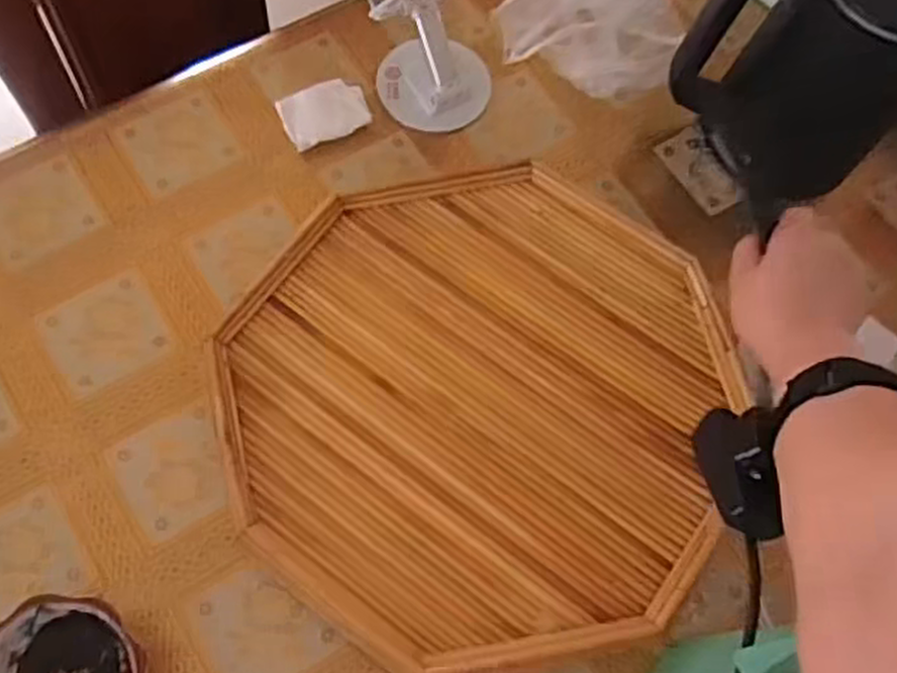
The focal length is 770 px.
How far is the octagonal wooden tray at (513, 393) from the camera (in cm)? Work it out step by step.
Opposite edges: (215, 397), (749, 397)
True size ≈ 37.4 cm
Apparent size = 749 - 215 = 534 px
Distance = focal length · true size / apparent size = 770 · 37.4 / 534 = 53.9 cm
